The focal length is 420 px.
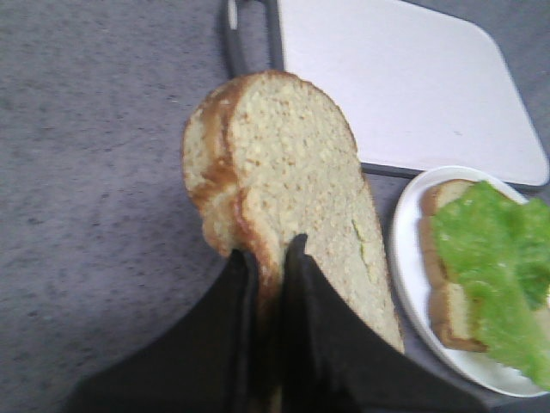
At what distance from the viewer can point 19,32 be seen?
296 millimetres

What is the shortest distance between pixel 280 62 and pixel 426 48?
0.200 m

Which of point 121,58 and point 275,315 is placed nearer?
point 275,315

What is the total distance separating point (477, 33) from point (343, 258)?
19.87 inches

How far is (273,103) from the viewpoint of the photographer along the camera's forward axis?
0.472ft

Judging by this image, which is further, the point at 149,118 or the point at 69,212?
the point at 149,118

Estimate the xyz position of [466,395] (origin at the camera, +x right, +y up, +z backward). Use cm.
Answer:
(2.7, -3.0, -6.0)

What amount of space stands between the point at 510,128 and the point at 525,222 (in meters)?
0.164

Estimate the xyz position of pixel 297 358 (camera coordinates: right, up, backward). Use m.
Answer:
(0.005, -0.035, -0.088)

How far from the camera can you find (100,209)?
0.843 ft

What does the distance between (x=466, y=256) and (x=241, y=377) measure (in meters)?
0.279

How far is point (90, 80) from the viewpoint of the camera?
29.9 cm

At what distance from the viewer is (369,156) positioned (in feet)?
1.180

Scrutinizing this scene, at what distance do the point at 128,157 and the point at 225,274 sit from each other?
0.200 metres

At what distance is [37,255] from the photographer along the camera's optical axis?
0.761ft

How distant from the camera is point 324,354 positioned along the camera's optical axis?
7.0cm

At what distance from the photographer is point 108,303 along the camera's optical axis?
23.4 centimetres

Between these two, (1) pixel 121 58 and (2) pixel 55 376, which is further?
(1) pixel 121 58

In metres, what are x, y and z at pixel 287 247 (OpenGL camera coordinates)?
(0.003, -0.018, -0.124)

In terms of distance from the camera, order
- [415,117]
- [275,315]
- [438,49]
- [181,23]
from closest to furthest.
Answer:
[275,315] → [181,23] → [415,117] → [438,49]

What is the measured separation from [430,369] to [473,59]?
0.372 m

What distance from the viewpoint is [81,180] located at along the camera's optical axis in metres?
0.262

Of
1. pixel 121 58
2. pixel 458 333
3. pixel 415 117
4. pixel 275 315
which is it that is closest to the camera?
pixel 275 315
